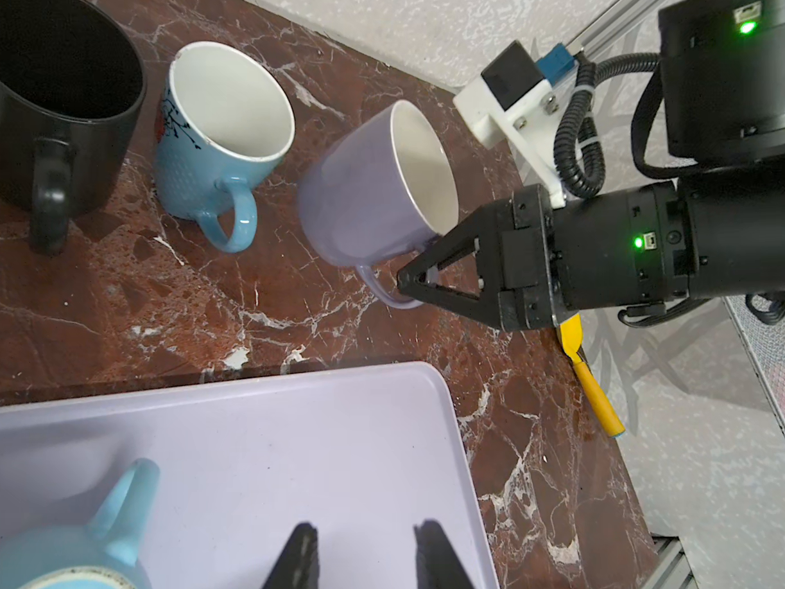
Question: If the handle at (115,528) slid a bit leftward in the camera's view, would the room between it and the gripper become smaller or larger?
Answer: larger

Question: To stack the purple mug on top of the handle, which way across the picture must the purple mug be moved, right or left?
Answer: left

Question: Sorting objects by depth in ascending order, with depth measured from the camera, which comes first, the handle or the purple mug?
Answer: the handle

